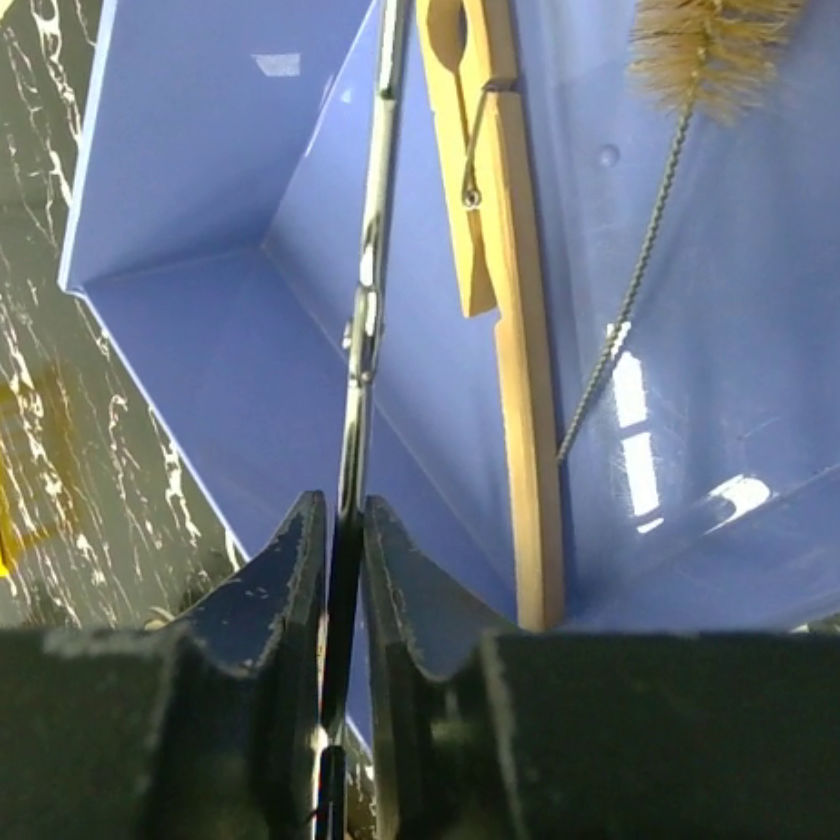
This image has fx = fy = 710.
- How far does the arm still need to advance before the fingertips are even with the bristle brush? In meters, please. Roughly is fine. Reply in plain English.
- The forward distance from the fingertips along the tool axis to the bristle brush is 0.04 meters.
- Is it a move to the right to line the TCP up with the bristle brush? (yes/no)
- Yes
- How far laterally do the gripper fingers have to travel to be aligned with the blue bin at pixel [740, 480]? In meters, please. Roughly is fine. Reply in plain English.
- Measured left/right from the fingertips, the blue bin sits 0.09 meters right.
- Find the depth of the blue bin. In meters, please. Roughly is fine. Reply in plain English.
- Along the camera's viewing axis, the blue bin is 0.16 meters out.
